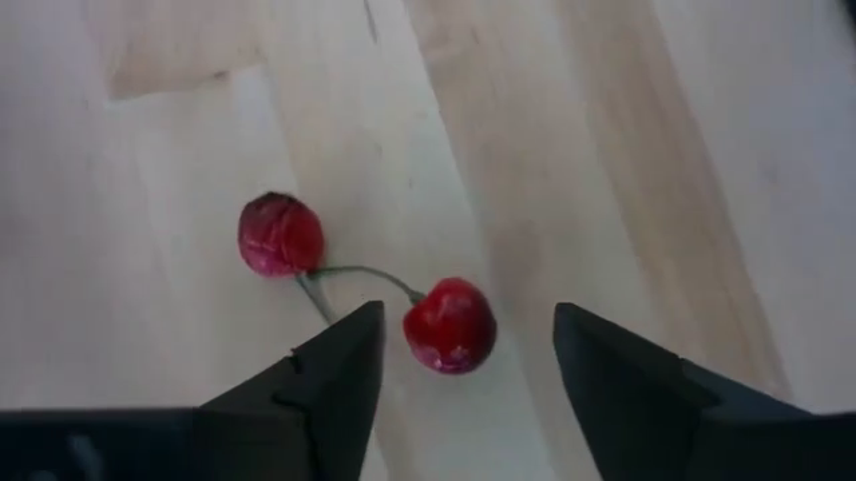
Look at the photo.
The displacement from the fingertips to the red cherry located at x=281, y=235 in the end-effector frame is 4.9 cm left, 2.0 cm up and 0.8 cm forward.
